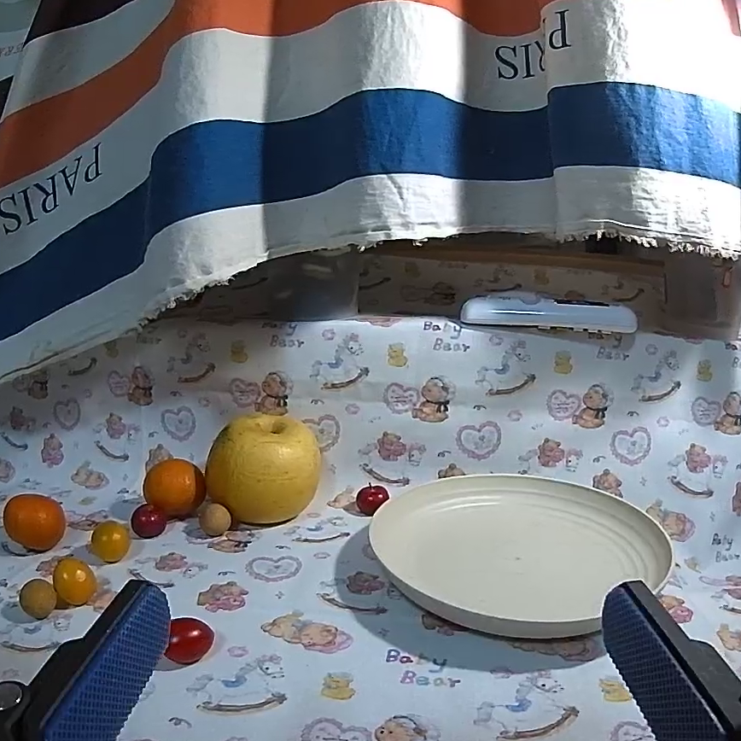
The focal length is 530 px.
Measure the width of the big yellow fruit @ 265,459 from the image. Reply in plain English. Answer: Somewhere near 8.4 cm.
How distant is the plate @ 512,556 from the big yellow fruit @ 265,459? Reply in plain English. Answer: Looks like 18.0 cm.
The big yellow fruit @ 265,459 and the red cherry tomato @ 189,637: which is further from the camera? Reply in plain English. Answer: The big yellow fruit sits farther back.
